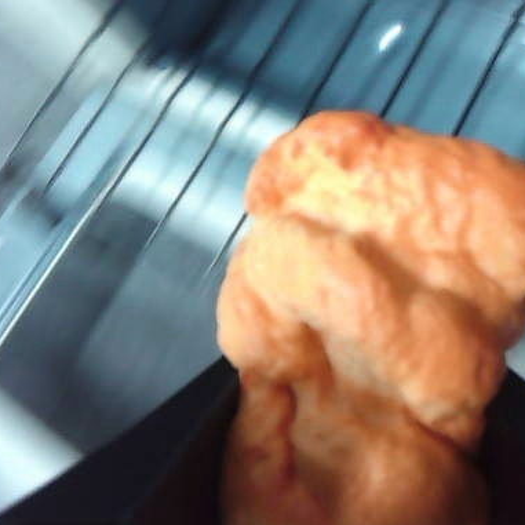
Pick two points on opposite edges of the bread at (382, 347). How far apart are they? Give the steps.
True size ≈ 4.5 cm
Opposite edges: (218, 306), (502, 378)
Apparent size = sqrt((502 - 218)^2 + (378 - 306)^2) = 293 px
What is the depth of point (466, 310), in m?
0.088
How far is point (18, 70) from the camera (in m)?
0.315
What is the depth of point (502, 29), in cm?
26.2
